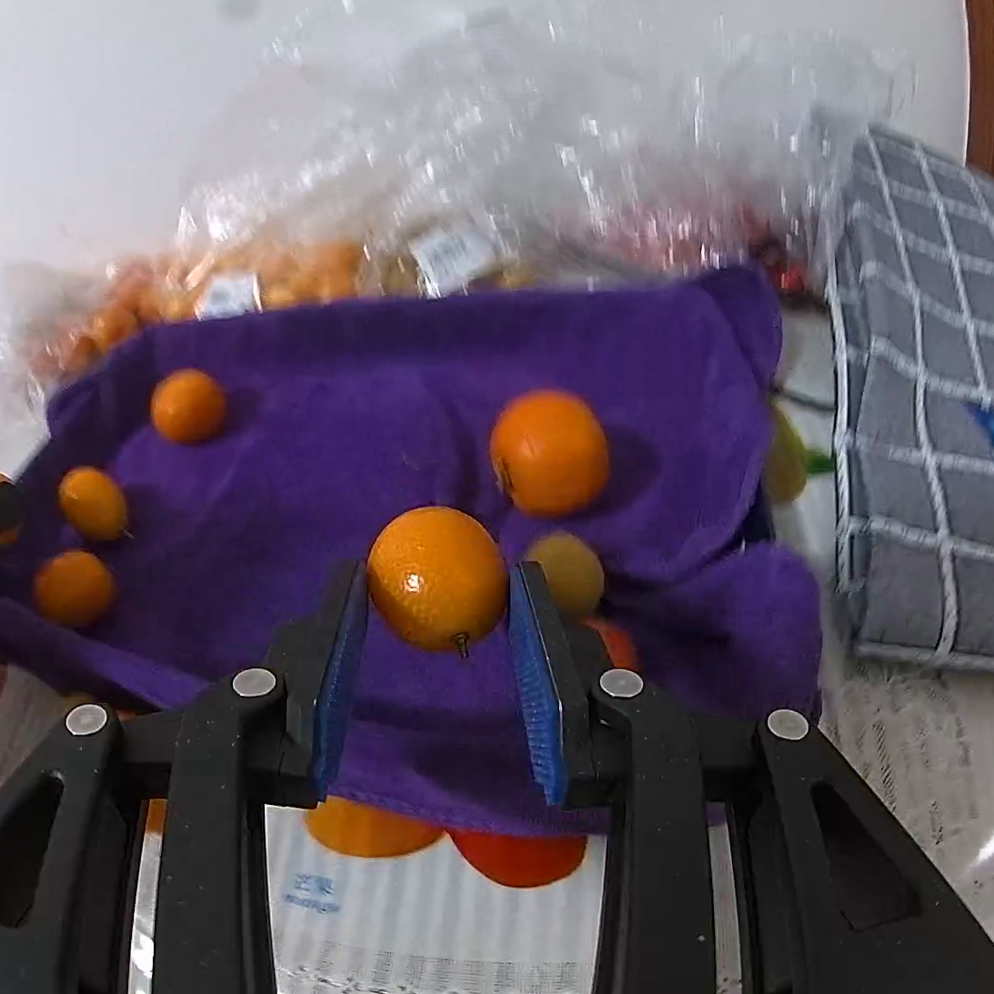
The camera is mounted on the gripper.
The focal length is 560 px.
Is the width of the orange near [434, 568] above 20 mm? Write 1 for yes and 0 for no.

1

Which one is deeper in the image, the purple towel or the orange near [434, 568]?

The purple towel

